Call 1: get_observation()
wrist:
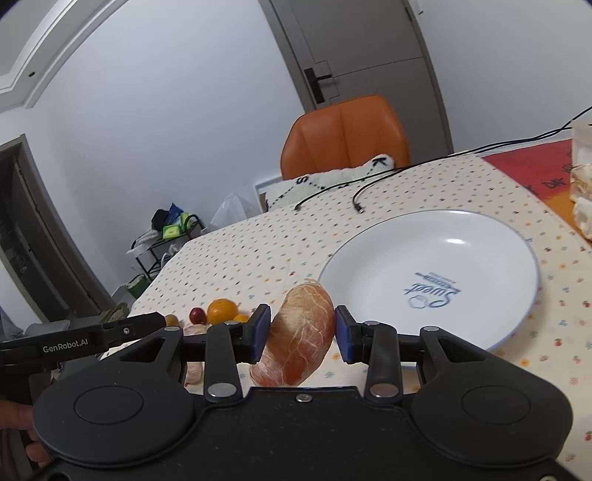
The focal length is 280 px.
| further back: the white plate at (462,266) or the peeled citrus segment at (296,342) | the white plate |
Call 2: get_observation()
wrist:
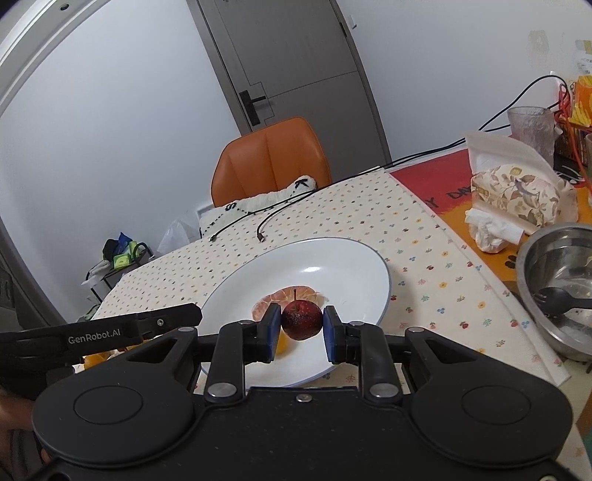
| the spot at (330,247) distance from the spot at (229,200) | 0.78 metres |
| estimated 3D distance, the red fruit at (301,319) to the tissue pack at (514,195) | 0.29 metres |
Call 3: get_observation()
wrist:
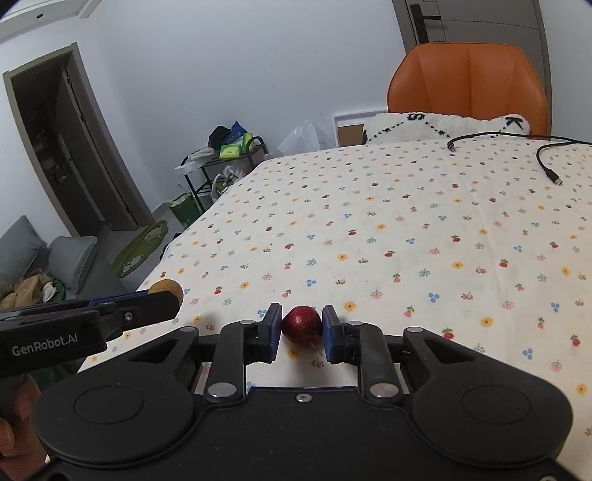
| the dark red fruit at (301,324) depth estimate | 0.13 metres |
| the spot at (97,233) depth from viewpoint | 2.82 metres |
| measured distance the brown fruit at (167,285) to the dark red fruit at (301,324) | 0.10 metres |
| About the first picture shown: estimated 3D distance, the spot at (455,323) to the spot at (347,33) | 1.76 metres |
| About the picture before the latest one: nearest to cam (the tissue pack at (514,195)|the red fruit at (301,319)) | the red fruit |
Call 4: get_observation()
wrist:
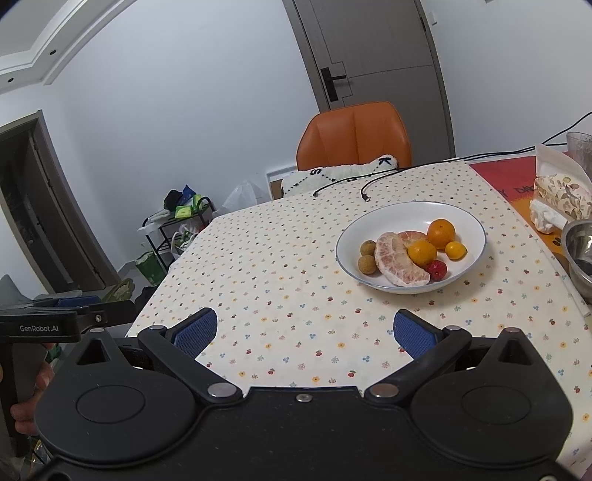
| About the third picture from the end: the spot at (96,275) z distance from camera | 1.70 metres |
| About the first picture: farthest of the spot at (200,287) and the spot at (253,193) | the spot at (253,193) |
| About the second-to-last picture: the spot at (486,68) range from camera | 0.52 metres |
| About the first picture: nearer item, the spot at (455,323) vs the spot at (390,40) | the spot at (455,323) |
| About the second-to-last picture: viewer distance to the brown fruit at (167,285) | 0.17 metres |
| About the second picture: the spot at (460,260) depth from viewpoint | 0.26 metres |
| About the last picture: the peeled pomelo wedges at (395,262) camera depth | 0.33 metres |
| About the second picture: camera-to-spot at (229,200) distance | 1.02 metres |
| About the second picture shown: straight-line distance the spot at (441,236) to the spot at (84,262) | 2.62 metres |
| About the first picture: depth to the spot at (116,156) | 1.77 metres |
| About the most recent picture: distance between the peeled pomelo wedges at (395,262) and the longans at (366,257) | 0.04 metres |
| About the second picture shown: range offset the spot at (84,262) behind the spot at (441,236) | 1.56 metres |
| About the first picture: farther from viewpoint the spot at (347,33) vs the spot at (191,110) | the spot at (191,110) |
